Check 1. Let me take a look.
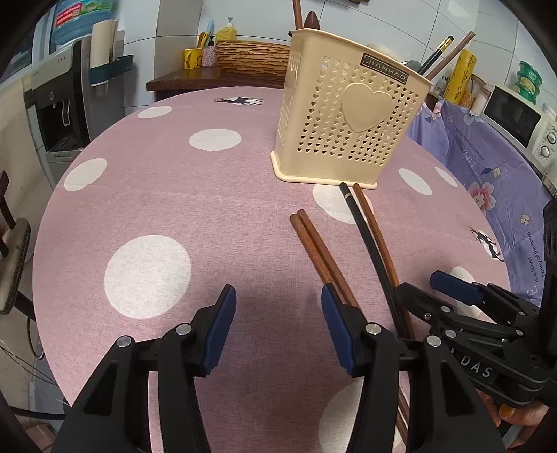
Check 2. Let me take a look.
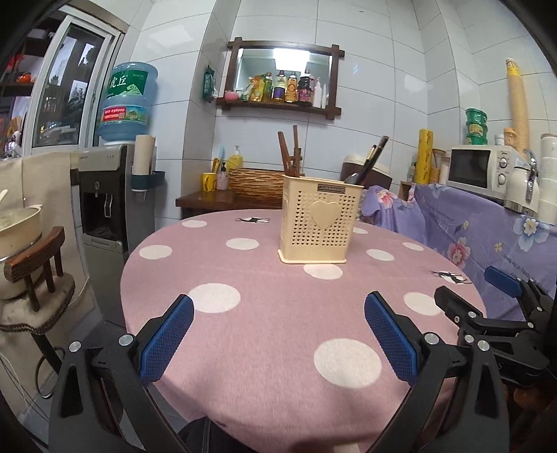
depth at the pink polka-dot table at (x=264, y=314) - 24.6 centimetres
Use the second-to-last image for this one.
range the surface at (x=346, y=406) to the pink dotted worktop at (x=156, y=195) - 22.7 centimetres
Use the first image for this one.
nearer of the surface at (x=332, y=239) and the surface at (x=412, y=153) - The surface at (x=332, y=239)
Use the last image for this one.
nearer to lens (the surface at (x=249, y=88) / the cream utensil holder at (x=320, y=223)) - The cream utensil holder at (x=320, y=223)
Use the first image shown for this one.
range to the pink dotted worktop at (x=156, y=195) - 17.6 centimetres
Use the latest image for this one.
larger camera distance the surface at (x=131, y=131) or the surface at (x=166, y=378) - The surface at (x=131, y=131)
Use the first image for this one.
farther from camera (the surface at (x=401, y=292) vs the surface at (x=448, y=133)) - The surface at (x=448, y=133)
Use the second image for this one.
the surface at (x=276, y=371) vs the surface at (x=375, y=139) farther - The surface at (x=375, y=139)
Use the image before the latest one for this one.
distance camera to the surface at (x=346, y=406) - 9.5 centimetres
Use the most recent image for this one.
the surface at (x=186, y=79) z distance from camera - 77.8 centimetres
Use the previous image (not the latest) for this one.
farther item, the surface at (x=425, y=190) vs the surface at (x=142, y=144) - The surface at (x=425, y=190)
